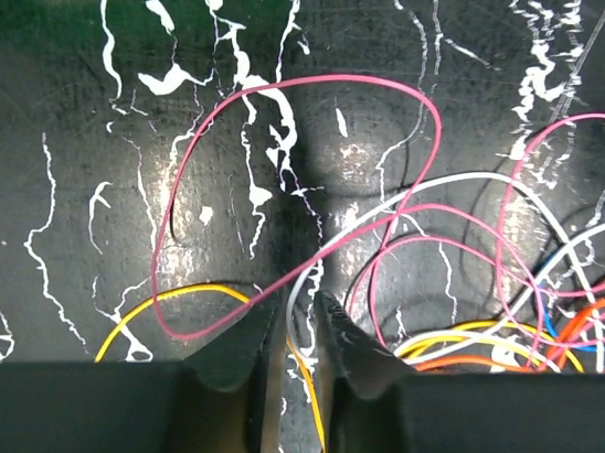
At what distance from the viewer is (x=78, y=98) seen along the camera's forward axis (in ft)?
0.487

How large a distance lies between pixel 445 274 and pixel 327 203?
56 mm

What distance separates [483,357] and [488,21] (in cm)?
13.1

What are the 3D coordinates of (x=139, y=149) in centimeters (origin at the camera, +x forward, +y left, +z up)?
(15.3, 5.7, 2.7)

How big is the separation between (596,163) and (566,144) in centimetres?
1.5

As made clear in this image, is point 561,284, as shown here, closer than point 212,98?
No

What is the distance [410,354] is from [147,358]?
0.108 metres

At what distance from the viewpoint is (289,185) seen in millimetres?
159

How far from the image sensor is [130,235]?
161mm

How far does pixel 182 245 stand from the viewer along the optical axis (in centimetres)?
16.3

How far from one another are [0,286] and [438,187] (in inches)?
6.72

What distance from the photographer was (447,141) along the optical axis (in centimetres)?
15.7

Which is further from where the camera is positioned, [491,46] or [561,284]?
[561,284]

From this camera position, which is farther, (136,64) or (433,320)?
(433,320)

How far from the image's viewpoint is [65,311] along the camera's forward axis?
16.7 cm

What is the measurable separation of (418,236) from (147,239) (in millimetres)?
103

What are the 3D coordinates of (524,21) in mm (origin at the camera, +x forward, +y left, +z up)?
(148, -76, 71)

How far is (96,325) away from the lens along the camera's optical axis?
169mm

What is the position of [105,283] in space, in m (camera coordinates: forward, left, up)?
(0.165, 0.076, -0.022)

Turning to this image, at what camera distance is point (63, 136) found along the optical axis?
0.496ft

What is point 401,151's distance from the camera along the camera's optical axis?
0.516 ft
